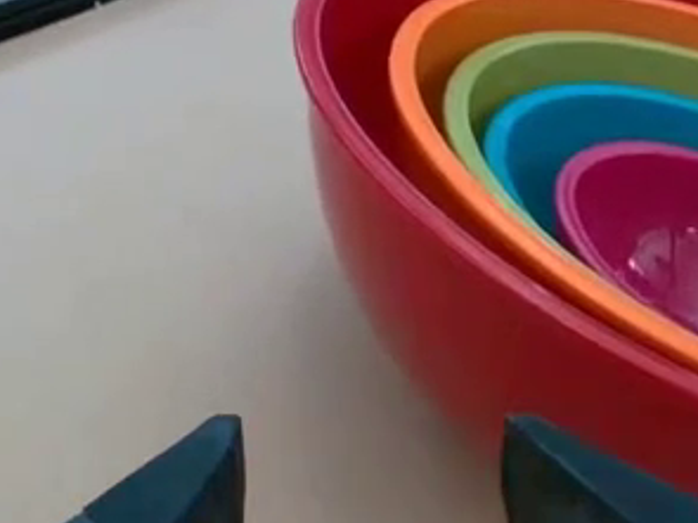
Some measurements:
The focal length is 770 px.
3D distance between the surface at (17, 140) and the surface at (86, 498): 0.189 m.
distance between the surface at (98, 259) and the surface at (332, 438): 0.115 m.
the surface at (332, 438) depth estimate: 0.246 m.
